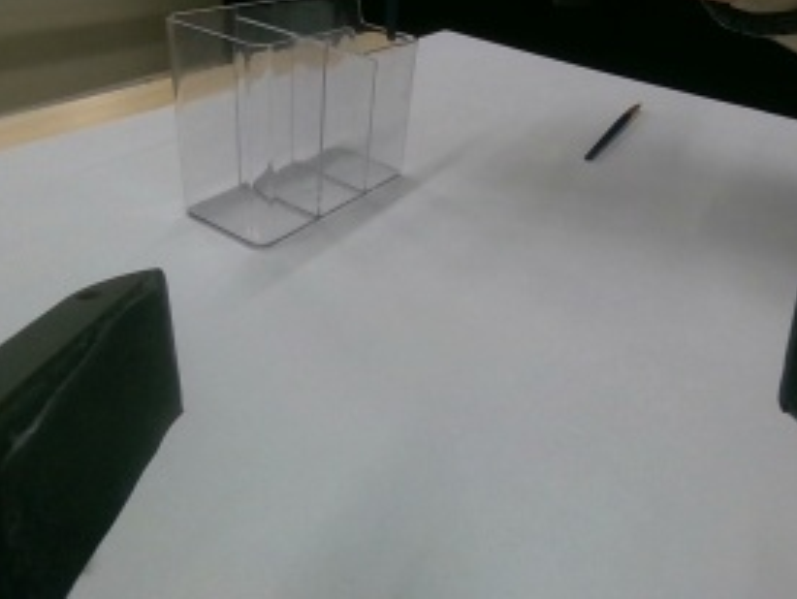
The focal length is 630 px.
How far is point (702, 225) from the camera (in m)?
0.39
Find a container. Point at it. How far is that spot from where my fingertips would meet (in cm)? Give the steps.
Where the fingertips would meet: at (470, 292), depth ≈ 11.4 cm
Container: at (295, 106), depth ≈ 29.2 cm
Ahead = object depth - fingertip depth = 29.2 - 11.4 = 17.8 cm
Right of the fingertips ≈ -6.6 cm
Down from the fingertips ≈ -7.4 cm
Distance = √(ahead² + right² + down²) = √(17.8² + (-6.6)² + (-7.4)²) = 20.4 cm
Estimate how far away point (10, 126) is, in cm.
44.2
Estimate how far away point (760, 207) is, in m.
0.42
